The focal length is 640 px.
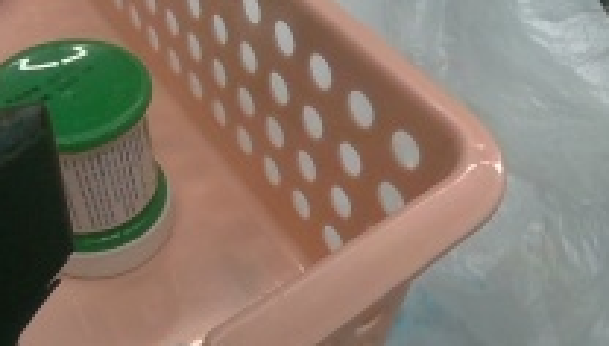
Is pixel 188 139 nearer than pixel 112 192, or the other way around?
pixel 112 192

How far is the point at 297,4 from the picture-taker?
14.7 centimetres

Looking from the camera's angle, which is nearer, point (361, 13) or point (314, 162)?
point (314, 162)

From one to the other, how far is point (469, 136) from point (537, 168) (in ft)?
0.41

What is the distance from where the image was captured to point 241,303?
184 mm

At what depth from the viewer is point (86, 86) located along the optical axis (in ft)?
0.53

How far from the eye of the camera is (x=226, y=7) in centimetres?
17.6

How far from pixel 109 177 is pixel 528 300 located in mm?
127

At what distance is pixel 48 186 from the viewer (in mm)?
84

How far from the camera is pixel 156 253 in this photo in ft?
0.64

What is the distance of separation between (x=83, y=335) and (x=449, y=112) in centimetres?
11.7

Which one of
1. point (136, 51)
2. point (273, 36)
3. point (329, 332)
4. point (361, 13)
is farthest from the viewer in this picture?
point (361, 13)

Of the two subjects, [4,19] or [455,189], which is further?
[4,19]

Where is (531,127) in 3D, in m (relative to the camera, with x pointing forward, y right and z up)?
(0.242, 0.089, 0.018)

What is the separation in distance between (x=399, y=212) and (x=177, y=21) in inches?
5.03

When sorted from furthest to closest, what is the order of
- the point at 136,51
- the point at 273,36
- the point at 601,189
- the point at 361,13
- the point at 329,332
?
the point at 361,13, the point at 136,51, the point at 601,189, the point at 273,36, the point at 329,332

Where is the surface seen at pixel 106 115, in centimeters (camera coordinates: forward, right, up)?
(15.5, -4.7, 1.4)

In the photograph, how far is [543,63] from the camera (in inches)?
10.60

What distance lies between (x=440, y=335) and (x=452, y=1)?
0.571 feet

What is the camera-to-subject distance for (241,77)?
0.602ft

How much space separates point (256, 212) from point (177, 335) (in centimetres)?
4.6

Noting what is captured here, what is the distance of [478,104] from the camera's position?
251 mm

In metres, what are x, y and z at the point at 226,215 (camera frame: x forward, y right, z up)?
(0.204, -0.024, -0.013)
